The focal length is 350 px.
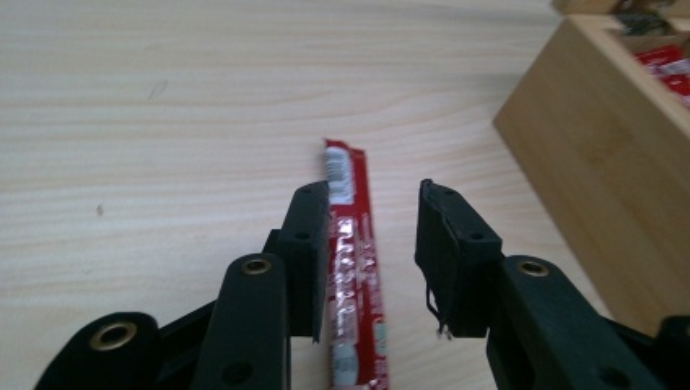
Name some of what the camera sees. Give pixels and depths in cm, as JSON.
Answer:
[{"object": "sachet", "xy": [350, 268], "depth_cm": 13.8}, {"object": "table", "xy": [161, 104], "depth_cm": 19.2}, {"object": "tea box", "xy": [602, 171], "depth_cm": 16.3}]

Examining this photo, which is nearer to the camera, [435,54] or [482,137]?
[482,137]

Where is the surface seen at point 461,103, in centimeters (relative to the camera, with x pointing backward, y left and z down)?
(-23.8, -7.8, -6.2)

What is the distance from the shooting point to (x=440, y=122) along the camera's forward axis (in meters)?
0.22

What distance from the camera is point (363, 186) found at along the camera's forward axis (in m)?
0.17

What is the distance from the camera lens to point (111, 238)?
147mm

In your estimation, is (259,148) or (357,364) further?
(259,148)

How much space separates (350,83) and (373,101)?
0.068ft

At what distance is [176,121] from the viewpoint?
0.616 ft

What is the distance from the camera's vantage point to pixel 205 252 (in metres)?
0.15

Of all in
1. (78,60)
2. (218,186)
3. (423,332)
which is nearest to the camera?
(423,332)

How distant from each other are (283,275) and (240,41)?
213 mm

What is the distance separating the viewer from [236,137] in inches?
7.41

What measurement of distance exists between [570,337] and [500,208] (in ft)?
0.49

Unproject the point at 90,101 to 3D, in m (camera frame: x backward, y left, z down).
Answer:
(-0.185, 0.135, -0.050)

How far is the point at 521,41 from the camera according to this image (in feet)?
0.99

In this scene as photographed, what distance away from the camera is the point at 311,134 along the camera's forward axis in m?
0.20

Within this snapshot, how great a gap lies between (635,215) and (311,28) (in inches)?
8.90
